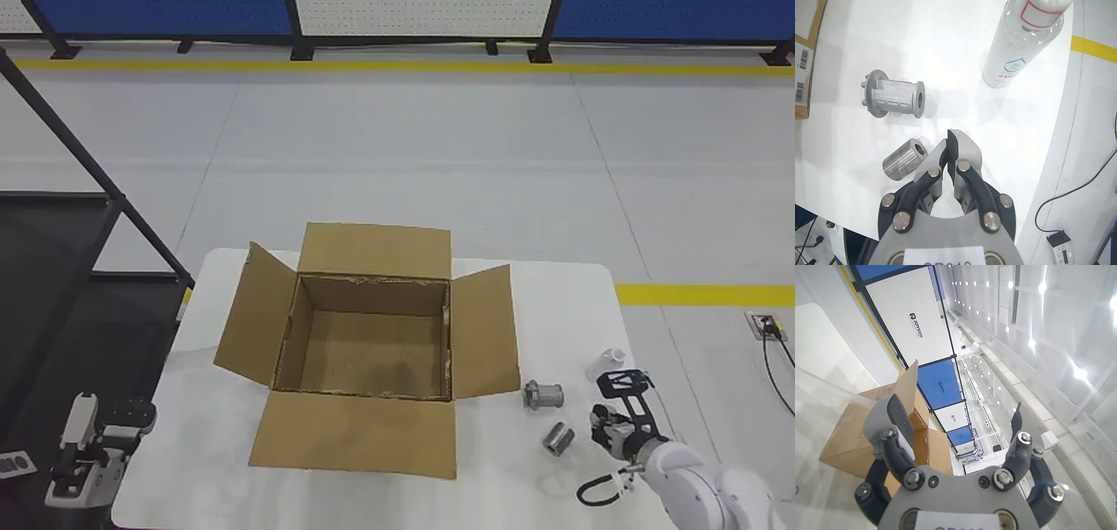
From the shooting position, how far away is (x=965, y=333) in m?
8.206

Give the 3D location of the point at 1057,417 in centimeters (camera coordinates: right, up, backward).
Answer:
(423.3, -84.2, -500.6)

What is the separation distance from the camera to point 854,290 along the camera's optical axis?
58.62 inches

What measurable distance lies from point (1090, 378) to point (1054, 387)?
1345mm

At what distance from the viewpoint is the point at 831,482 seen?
262 millimetres

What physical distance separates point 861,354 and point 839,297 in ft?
2.168

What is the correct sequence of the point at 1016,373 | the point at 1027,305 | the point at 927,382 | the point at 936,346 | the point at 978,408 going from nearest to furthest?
the point at 936,346 < the point at 927,382 < the point at 1027,305 < the point at 1016,373 < the point at 978,408

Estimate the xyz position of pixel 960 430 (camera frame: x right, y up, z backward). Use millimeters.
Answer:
(68, -1340, -4869)

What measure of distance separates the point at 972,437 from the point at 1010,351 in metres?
4.749

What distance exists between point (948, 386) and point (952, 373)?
436 millimetres

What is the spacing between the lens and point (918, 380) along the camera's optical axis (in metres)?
2.892

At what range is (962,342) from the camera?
8074 mm

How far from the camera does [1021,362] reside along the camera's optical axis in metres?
5.829

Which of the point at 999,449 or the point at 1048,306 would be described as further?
the point at 999,449

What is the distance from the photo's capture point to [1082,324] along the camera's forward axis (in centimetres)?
304.9

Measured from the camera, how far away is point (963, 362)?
27.663ft

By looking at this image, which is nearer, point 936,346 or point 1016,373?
point 936,346

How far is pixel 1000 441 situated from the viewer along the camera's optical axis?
7059mm

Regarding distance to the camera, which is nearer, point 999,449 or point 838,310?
point 838,310

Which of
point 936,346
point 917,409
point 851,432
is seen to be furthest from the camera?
point 936,346

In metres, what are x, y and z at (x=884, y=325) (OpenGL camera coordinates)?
(-1.281, 1.230, -1.973)

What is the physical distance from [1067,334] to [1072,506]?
6.261m

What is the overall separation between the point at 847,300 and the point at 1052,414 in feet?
23.063
